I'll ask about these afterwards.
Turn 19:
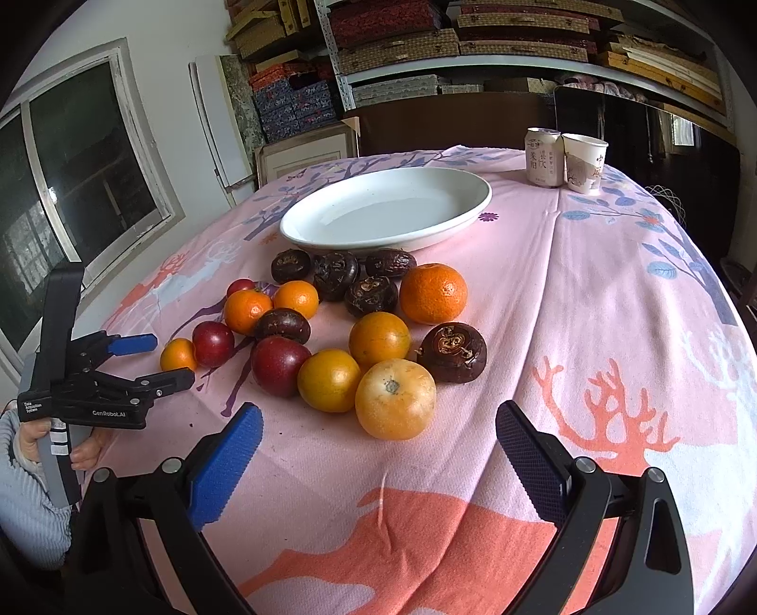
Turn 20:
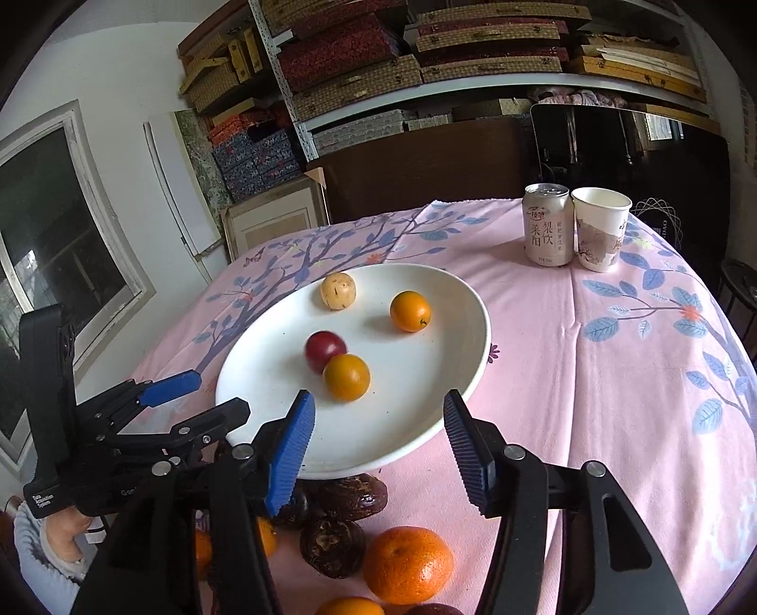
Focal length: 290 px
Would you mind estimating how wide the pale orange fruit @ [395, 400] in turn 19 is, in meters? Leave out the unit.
0.04

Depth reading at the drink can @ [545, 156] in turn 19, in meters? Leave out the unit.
0.33

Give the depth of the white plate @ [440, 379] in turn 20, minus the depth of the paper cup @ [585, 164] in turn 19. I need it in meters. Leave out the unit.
-0.07

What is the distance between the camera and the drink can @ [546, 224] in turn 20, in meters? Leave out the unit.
0.27

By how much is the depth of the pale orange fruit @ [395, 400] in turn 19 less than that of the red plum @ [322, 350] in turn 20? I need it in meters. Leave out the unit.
0.11

